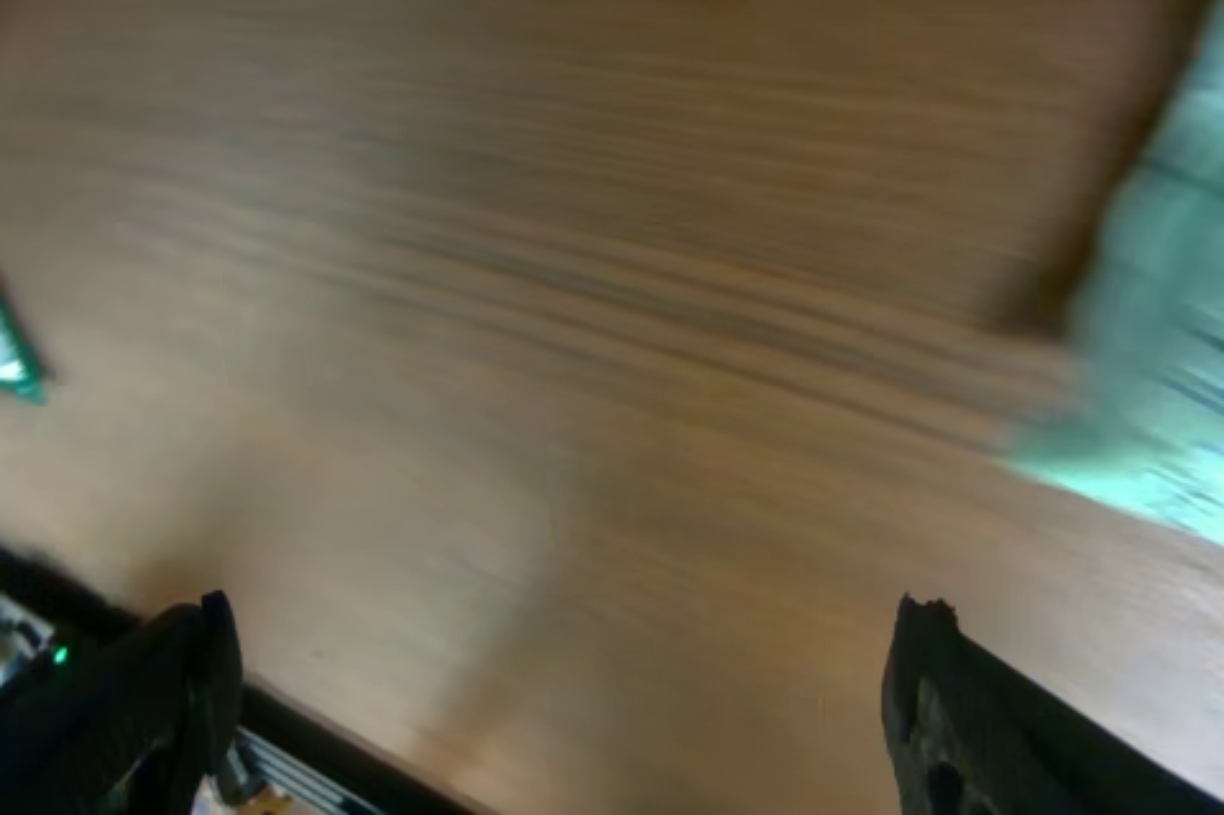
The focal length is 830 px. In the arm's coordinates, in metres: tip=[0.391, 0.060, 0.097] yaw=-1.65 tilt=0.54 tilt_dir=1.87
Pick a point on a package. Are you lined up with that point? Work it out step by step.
Package: at (1207, 440)
Spot straight below the gripper: (789, 264)
Offset right in the image ≈ 0.068 m
Offset up in the image ≈ 0.005 m (measured parallel to the ground, though from here the point appears below the landing spot)
Image right, in the arm's axes = (cos(yaw), sin(yaw)) = (cos(-1.65), sin(-1.65)) = (-0.079, -0.997)
Image up, in the arm's axes = (-sin(yaw), cos(yaw)) = (0.997, -0.079)
Move = offset right × image right + offset up × image up = 0.068 × (-0.079, -0.997) + 0.005 × (0.997, -0.079) = (0.000, -0.068) m
New position = tip + move = (0.391, 0.060) + (0.000, -0.068) = (0.391, -0.008) m
Distance to move = √(0.000² + (-0.068)²) = 0.068 m
Lined up (within 0.02 m)? 0.068 ≥ 0.02, so no
